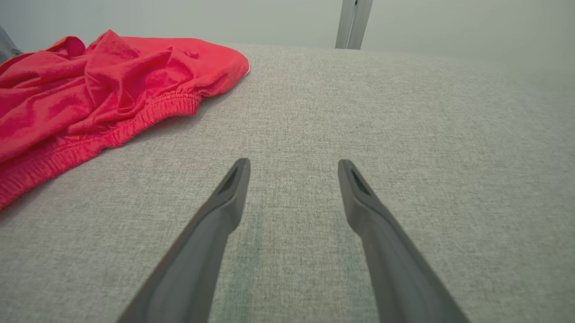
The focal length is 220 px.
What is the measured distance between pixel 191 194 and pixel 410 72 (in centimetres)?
27.3

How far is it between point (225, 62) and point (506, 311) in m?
0.27

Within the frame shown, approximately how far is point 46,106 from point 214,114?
0.13 metres

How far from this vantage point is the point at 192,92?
0.577ft

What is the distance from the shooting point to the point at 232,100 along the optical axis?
0.675ft

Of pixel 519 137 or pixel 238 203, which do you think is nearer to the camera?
pixel 238 203

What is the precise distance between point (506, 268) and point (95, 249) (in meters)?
0.22

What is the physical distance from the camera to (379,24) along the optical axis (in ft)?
1.87

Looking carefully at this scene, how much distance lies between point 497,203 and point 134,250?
8.65 inches

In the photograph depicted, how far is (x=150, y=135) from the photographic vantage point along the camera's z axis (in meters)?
0.17

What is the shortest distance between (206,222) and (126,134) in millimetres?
137

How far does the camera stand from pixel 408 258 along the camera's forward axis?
6.0 centimetres

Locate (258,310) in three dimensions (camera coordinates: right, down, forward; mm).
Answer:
(-14, 72, 99)

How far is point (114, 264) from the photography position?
109mm

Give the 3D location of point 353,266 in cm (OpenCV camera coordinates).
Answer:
(3.4, 5.8, 11.2)

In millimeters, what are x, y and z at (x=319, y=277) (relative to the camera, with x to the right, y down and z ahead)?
(16, 62, 108)

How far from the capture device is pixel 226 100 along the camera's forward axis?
8.10 inches

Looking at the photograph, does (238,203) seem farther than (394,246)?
Yes

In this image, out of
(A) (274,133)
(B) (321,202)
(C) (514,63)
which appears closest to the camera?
(B) (321,202)

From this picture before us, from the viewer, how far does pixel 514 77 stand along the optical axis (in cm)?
26.8

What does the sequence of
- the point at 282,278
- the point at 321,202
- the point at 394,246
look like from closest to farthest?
the point at 394,246, the point at 282,278, the point at 321,202

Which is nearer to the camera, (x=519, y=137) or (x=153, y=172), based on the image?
(x=153, y=172)

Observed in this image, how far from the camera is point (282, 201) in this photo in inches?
5.31
